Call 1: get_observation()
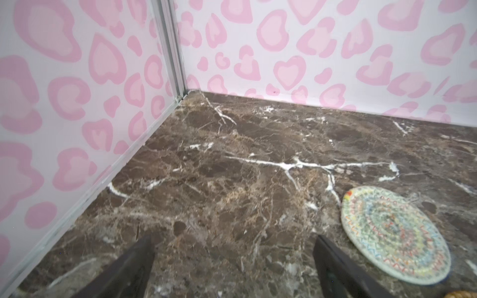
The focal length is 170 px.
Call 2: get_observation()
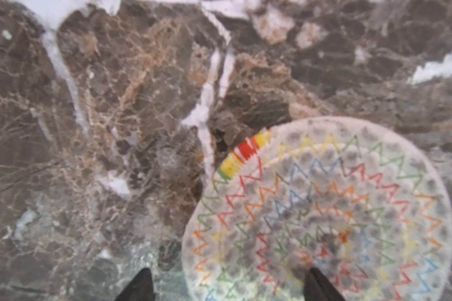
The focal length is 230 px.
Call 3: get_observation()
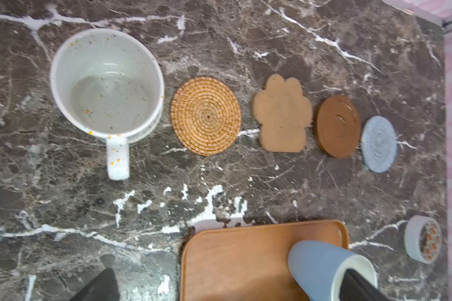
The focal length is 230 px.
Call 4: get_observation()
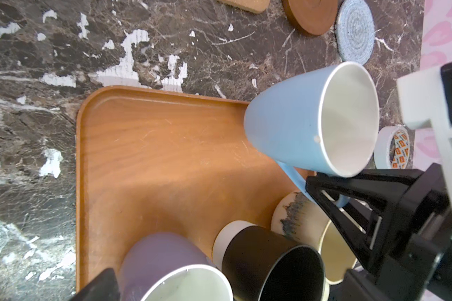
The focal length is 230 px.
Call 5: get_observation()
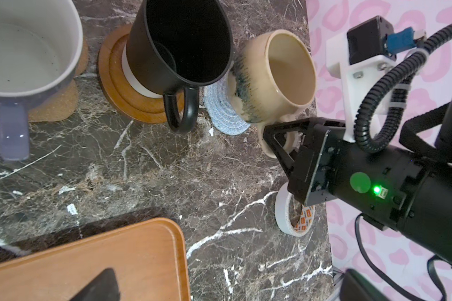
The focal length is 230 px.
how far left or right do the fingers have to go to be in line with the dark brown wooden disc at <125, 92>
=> 11.0 cm left.
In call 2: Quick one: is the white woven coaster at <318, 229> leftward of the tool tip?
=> No.
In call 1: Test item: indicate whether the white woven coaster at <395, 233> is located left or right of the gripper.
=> Right.
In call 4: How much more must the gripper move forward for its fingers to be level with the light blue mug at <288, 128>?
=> 10.8 cm.
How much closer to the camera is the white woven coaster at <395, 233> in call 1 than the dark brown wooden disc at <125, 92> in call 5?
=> 6.9 cm.
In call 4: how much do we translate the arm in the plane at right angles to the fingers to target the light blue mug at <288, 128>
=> 5.0 cm right, 1.8 cm up.
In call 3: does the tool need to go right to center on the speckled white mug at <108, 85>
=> No.
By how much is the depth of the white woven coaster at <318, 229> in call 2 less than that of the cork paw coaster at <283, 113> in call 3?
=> 29.9 cm.
